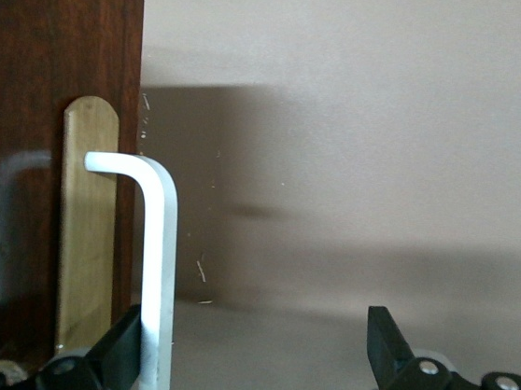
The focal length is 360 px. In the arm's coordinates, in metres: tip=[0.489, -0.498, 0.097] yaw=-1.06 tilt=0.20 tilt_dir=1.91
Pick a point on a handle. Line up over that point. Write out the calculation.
Handle: at (157, 257)
Spot straight below the gripper: (298, 253)
Error right in the picture ≈ -0.030 m
Error up in the picture ≈ 0.035 m
Picture right, in the arm's axes = (cos(yaw), sin(yaw)) = (cos(-1.06), sin(-1.06)) = (0.489, -0.872)
Picture up, in the arm's axes = (-sin(yaw), cos(yaw)) = (0.872, 0.489)
Move = error right * picture right + error up * picture up = -0.030 * (0.489, -0.872) + 0.035 * (0.872, 0.489) = (0.016, 0.043) m
Goal = tip + move = (0.489, -0.498) + (0.016, 0.043) = (0.505, -0.455) m
Length of the move = sqrt(0.016^2 + 0.043^2) = 0.046 m
Lined up already (within 0.02 m)? 0.046 >= 0.02, so no
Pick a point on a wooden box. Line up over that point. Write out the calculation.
Wooden box: at (39, 61)
Spot straight below the gripper: (298, 253)
Error right in the picture ≈ -0.070 m
Error up in the picture ≈ 0.107 m
Picture right, in the arm's axes = (cos(yaw), sin(yaw)) = (cos(-1.06), sin(-1.06)) = (0.489, -0.872)
Picture up, in the arm's axes = (-sin(yaw), cos(yaw)) = (0.872, 0.489)
Move = error right * picture right + error up * picture up = -0.070 * (0.489, -0.872) + 0.107 * (0.872, 0.489) = (0.059, 0.113) m
Goal = tip + move = (0.489, -0.498) + (0.059, 0.113) = (0.548, -0.385) m
Length of the move = sqrt(0.059^2 + 0.113^2) = 0.127 m
Lined up already (within 0.02 m)? 0.127 >= 0.02, so no
